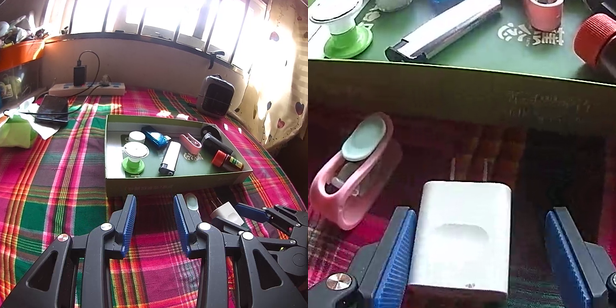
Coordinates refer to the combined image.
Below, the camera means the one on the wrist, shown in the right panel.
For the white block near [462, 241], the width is 3.1 cm.
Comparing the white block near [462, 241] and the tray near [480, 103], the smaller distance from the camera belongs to the white block.
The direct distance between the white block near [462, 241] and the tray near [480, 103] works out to 6.2 cm.
